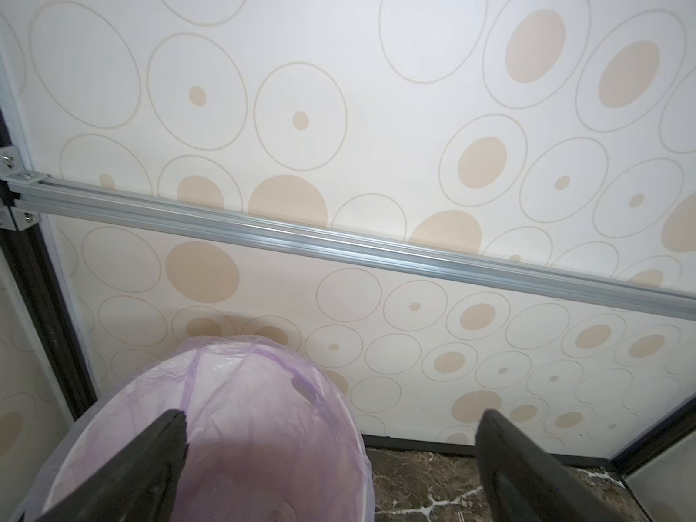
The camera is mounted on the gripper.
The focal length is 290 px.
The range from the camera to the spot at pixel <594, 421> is 685 mm.
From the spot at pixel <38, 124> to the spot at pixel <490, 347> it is 711 mm.
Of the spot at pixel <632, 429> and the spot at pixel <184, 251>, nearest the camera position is the spot at pixel <184, 251>.
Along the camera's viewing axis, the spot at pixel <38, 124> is 306 mm out.
